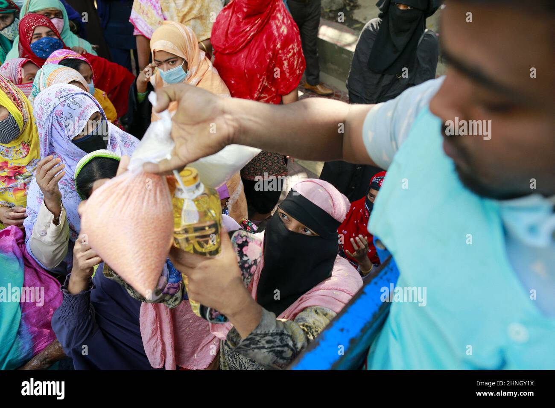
I need the width of the yellow cooking oil bottle. Answer in cm. Reply in plain English. Answer: That'd be about 7.8 cm.
Depth reading at the teal t-shirt sleeve located at x=394, y=121? Answer in cm. Reply in plain English. Answer: Roughly 84.2 cm.
From where this photo was taken, how far away is the yellow cooking oil bottle? Answer in cm. Reply in plain English. Answer: Close to 90.0 cm.
